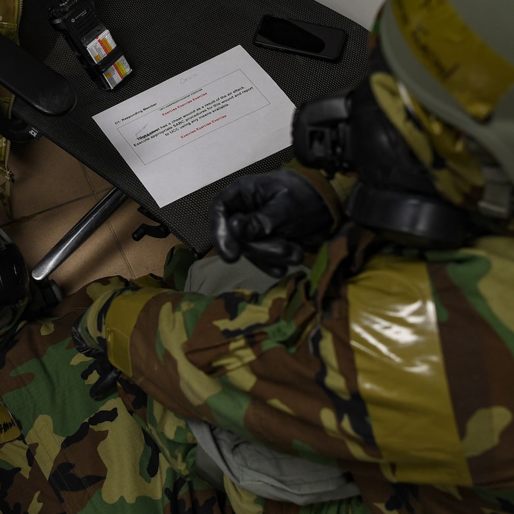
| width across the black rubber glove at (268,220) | 5 inches |
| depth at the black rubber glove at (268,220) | 38 inches |
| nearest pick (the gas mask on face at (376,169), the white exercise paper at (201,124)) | The gas mask on face |
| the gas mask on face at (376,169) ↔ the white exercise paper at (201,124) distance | 18 inches |
